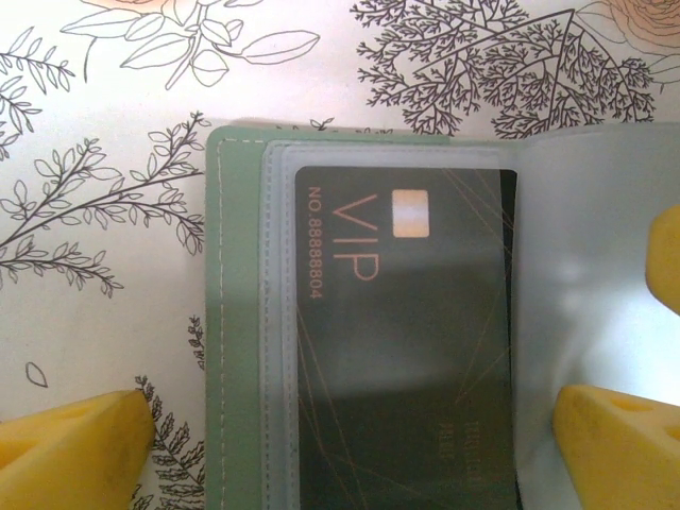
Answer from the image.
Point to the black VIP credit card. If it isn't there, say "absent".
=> (405, 340)
